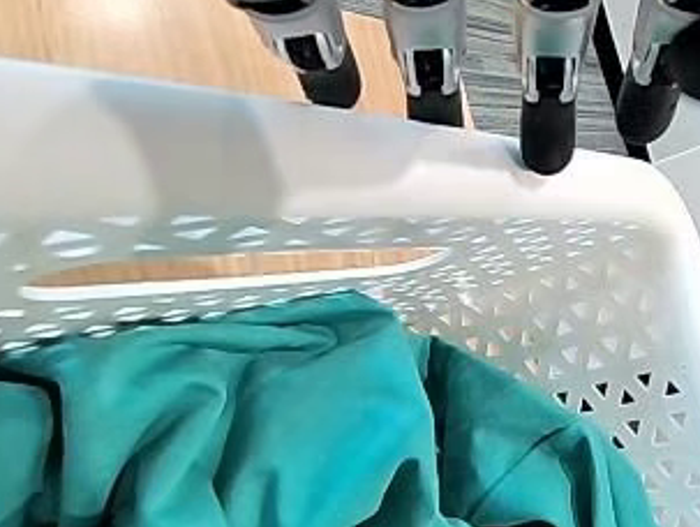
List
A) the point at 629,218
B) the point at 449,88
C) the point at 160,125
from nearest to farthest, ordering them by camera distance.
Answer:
the point at 160,125 → the point at 449,88 → the point at 629,218

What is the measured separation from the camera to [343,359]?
0.22 m

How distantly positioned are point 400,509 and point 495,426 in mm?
48

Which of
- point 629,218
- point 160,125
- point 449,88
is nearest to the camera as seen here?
point 160,125

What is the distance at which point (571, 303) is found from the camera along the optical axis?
24.9 cm

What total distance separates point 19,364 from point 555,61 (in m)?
0.15

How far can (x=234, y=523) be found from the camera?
0.687ft

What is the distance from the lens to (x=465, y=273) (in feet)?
0.79

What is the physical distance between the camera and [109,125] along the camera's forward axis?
4.40 inches

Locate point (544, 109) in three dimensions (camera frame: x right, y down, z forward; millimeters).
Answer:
(42, -34, 152)

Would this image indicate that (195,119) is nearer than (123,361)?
Yes

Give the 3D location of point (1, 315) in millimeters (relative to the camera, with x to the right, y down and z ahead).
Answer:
(-65, 10, 161)

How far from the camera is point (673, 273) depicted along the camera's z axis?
0.22 meters

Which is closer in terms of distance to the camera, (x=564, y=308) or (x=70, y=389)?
(x=70, y=389)

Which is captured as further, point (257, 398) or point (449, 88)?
point (257, 398)

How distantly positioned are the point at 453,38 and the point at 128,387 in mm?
119

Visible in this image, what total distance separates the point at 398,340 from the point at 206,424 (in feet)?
0.18

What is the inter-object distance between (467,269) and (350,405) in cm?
5.8

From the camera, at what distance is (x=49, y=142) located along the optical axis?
4.26 inches

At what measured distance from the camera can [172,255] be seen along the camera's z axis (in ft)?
0.45

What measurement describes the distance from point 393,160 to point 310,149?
0.069ft

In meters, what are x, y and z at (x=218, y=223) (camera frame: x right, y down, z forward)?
(-0.021, -0.007, 0.126)

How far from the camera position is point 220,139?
4.76 inches
